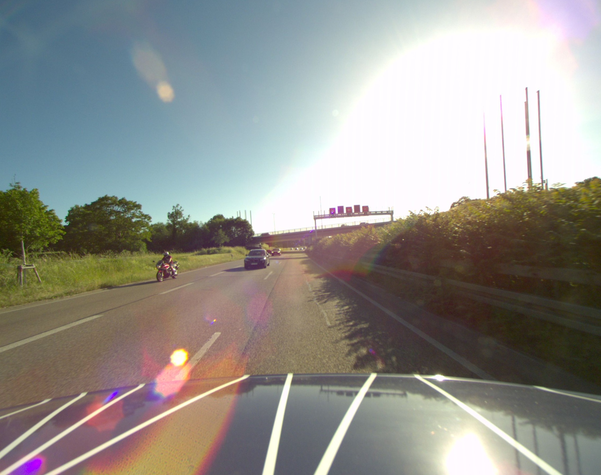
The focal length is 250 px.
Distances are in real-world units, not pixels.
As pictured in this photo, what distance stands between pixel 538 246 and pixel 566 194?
1633mm

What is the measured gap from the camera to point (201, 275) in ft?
54.5

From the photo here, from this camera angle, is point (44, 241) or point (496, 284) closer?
point (496, 284)

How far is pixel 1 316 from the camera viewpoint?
22.8 feet

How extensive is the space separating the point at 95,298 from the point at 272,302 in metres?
7.50

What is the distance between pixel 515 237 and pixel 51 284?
649 inches

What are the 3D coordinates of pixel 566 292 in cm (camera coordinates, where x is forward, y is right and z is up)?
(331, 344, -71)

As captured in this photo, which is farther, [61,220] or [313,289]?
[61,220]

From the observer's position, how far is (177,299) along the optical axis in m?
8.54

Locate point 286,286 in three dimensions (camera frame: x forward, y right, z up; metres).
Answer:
(10.73, -0.61, -2.18)

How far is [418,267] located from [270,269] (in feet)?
45.1

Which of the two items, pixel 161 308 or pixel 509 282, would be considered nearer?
pixel 509 282

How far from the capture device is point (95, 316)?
6448 mm

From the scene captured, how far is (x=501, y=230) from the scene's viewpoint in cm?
469

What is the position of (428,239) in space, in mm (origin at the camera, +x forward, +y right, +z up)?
(7174, 3609, -72)

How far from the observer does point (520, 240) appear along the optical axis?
177 inches

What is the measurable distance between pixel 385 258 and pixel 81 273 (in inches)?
638

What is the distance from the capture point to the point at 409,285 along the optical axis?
6870mm

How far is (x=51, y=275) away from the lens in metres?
11.1

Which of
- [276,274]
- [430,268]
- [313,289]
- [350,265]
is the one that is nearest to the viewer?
[430,268]

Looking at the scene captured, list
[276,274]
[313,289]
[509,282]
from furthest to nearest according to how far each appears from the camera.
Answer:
[276,274] → [313,289] → [509,282]

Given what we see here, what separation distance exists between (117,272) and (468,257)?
63.2ft

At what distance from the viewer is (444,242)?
608 centimetres
